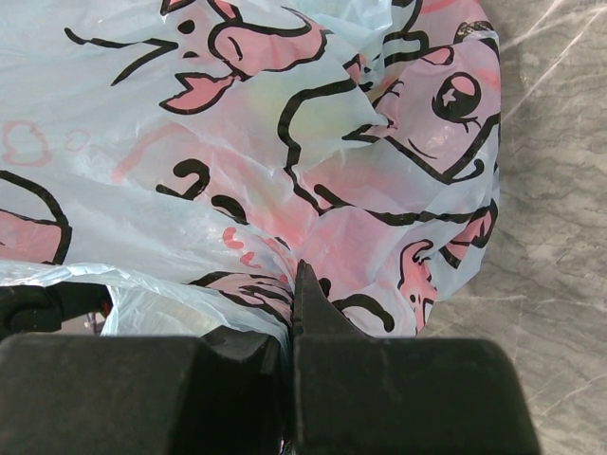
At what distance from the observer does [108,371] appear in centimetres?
3.2

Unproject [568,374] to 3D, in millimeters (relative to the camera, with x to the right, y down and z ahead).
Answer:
(150, 87, 214)

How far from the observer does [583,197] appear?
195 mm

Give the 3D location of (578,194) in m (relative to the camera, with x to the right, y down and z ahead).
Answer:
(0.142, -0.016, 0.196)

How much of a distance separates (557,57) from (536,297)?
132 millimetres

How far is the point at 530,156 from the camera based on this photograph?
8.12 inches

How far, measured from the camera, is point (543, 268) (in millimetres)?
212

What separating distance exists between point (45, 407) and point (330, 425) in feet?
0.077

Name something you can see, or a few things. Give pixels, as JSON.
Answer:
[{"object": "thin light-blue printed plastic bag", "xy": [285, 142]}]

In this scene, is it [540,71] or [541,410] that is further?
[541,410]

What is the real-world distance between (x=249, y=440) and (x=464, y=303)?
0.214m

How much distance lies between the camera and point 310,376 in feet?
0.104

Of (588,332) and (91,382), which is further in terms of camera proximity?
(588,332)

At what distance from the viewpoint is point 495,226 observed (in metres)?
0.224

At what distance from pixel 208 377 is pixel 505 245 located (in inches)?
8.81

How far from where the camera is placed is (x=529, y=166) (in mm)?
207

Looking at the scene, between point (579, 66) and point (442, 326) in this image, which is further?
point (442, 326)

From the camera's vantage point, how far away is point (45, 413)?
3.0 cm
